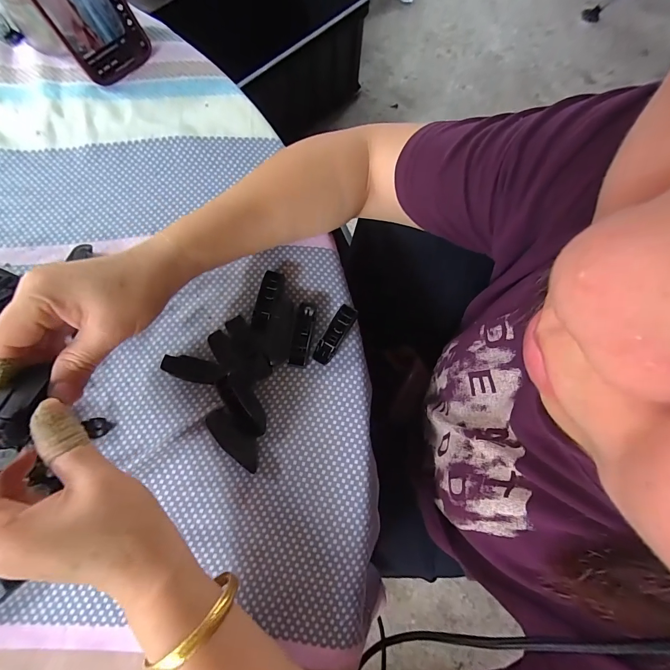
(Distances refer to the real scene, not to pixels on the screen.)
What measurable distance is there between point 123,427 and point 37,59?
16.24 inches

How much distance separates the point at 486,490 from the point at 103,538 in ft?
0.760

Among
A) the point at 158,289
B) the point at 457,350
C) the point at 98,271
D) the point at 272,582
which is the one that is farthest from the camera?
the point at 457,350

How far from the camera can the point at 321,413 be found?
0.971ft

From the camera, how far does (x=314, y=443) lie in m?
0.289

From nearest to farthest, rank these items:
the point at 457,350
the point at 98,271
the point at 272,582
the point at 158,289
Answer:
the point at 98,271 < the point at 158,289 < the point at 272,582 < the point at 457,350

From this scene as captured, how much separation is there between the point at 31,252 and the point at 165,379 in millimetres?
178

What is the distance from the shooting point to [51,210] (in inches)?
13.35

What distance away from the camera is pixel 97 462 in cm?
19.2

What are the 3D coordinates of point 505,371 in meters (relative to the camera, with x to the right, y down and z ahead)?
(0.130, 0.028, 0.272)

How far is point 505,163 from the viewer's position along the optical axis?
23.4cm

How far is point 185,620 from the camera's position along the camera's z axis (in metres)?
0.192

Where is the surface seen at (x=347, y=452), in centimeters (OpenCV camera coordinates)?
(1.0, 9.5, 28.9)

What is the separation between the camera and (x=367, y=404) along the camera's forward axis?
30.1 cm

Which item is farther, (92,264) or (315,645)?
(315,645)

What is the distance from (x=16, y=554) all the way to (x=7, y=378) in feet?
0.305

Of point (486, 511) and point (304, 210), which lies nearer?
point (486, 511)

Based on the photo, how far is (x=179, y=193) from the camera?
34.7cm

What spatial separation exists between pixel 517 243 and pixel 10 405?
1.067ft

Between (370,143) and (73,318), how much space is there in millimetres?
257

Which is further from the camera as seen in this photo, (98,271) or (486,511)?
(486,511)

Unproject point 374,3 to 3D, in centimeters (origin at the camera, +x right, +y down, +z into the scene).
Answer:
(17.3, -143.6, 154.8)

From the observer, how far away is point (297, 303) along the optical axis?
1.058 ft
